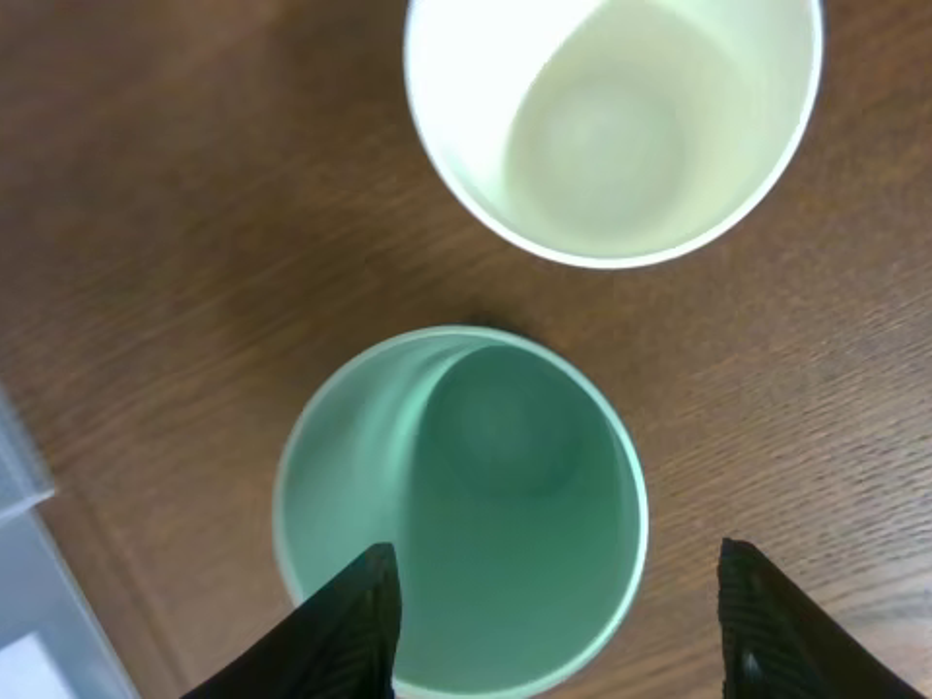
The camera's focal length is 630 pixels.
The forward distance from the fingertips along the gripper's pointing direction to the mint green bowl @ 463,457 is 106 millimetres.
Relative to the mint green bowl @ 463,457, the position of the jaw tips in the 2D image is lower.
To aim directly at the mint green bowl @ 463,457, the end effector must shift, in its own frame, down.
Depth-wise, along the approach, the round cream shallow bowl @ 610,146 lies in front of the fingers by 138 millimetres.
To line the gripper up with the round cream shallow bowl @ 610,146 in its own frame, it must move 46 millimetres up.
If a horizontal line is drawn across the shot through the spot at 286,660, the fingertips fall above it.
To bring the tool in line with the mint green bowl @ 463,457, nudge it left.
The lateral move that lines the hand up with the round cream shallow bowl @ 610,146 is 20 millimetres right.
